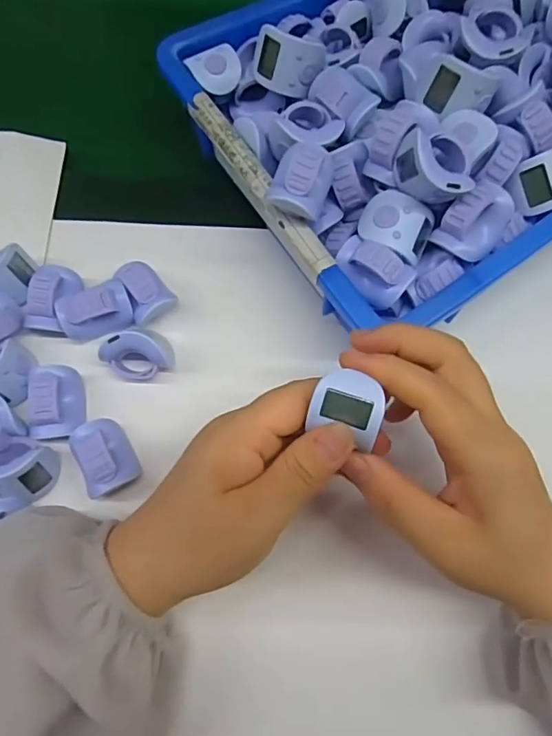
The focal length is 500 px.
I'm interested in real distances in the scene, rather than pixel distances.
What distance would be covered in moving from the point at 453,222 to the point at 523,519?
0.491ft

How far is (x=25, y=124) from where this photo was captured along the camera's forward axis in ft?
4.383

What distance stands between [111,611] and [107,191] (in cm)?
143.5

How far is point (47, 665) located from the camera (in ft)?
0.618

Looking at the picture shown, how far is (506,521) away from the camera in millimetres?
200

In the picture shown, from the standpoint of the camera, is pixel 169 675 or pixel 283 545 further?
pixel 283 545

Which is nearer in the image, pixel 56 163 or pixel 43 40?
pixel 56 163

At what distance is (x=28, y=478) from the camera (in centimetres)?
26.9

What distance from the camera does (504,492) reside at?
0.201 meters

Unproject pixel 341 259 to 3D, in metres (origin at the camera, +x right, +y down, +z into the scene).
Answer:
(0.035, -0.059, 0.269)

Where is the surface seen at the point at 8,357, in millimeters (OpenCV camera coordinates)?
(-151, -6, 280)

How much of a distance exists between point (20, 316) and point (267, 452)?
181 mm

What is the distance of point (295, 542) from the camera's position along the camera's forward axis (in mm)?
284

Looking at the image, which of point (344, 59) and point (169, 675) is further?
point (344, 59)

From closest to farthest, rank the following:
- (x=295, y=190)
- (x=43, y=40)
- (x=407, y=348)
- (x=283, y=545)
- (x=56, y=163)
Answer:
(x=407, y=348) → (x=295, y=190) → (x=283, y=545) → (x=56, y=163) → (x=43, y=40)

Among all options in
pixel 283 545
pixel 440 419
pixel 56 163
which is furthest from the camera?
pixel 56 163

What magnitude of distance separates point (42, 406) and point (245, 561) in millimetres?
142

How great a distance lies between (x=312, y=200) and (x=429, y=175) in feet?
0.192

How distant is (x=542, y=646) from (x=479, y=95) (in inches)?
10.71

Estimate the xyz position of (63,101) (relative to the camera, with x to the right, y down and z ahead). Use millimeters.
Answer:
(-559, -702, 1305)

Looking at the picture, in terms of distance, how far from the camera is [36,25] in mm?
1196

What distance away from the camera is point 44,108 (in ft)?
4.305

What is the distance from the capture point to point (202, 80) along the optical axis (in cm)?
30.5
